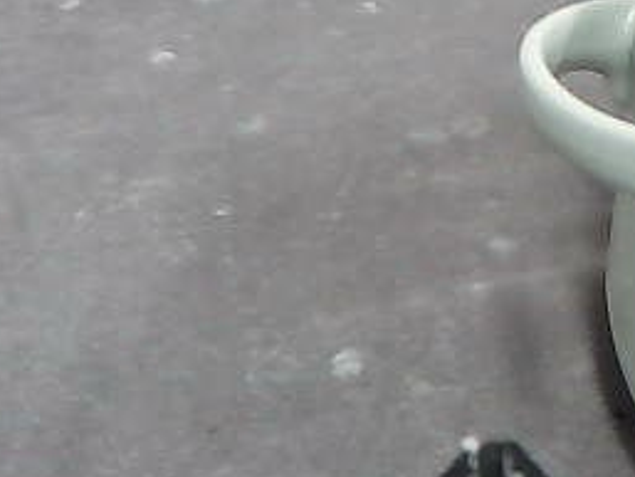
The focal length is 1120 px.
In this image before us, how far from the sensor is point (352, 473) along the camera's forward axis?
290mm

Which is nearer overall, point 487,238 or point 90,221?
point 487,238

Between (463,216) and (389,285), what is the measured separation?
46 mm

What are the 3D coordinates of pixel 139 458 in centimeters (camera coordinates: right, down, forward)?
(-4.6, 5.7, 30.3)

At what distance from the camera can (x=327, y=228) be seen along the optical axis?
38.5 centimetres

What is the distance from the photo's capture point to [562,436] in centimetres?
29.2

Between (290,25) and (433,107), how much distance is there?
0.357ft

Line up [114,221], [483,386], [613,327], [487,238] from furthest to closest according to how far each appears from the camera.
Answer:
[114,221] → [487,238] → [483,386] → [613,327]

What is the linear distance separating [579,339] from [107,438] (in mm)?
134

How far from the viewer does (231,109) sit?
0.465m

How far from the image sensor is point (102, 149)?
44.4 cm

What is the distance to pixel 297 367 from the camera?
327 mm

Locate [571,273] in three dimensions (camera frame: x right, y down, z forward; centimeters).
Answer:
(8.1, 1.1, 35.1)

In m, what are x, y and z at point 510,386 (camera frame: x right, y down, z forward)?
(0.054, 0.042, 0.310)

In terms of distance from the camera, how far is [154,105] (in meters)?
0.472

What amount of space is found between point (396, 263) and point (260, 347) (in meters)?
0.056

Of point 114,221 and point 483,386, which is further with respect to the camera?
point 114,221

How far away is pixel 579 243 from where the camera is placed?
0.363m

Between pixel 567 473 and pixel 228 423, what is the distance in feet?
0.303

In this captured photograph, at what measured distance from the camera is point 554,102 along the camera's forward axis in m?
0.193

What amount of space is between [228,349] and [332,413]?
4.3 cm

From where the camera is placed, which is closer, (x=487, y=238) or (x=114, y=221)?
(x=487, y=238)

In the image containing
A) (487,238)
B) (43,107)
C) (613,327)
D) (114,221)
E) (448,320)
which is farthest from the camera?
(43,107)
